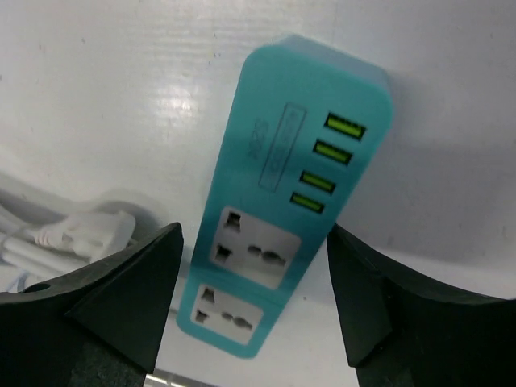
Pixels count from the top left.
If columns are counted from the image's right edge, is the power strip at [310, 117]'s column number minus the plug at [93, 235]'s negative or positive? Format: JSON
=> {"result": "negative"}
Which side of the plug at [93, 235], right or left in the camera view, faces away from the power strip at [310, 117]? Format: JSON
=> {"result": "left"}
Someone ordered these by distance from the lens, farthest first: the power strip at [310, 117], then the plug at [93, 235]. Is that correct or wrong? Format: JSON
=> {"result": "wrong"}
